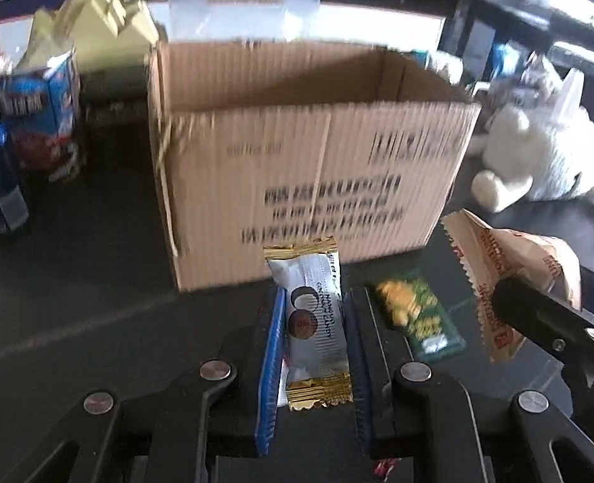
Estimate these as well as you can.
Measured from the camera, the closer of point <275, 20> and point <497, 456> is point <497, 456>.
The estimated depth of point <118, 298> from the camera is 28.6 cm.
Comparing how far point <591, 110> and point <423, 34> are from the camera, the nearer is point <423, 34>.
Going straight from point <275, 20> to point <497, 456> covers 51.5 cm.
Looking at point <233, 276> and point <335, 329>, what sits nearer the lens is point <335, 329>.
Point <591, 110> and point <233, 276> sit about 238.6 cm from each other.
